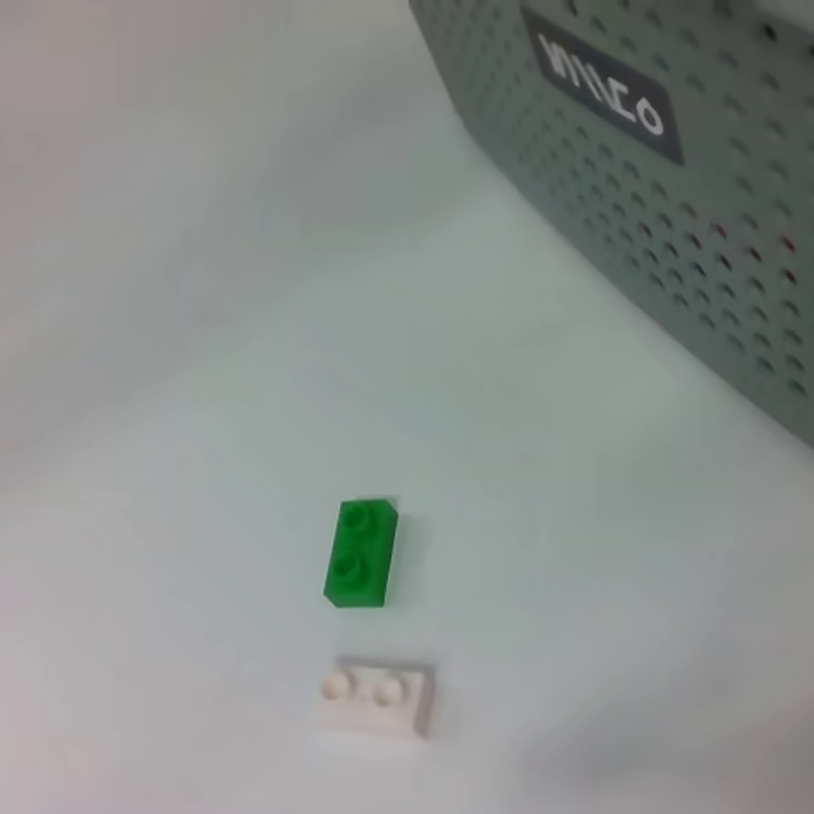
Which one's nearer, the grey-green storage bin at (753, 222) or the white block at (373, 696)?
the grey-green storage bin

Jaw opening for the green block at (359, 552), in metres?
0.019 m

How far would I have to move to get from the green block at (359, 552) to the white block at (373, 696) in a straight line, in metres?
0.045 m

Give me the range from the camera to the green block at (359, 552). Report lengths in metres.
0.306 m

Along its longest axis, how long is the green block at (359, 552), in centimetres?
3.3 cm

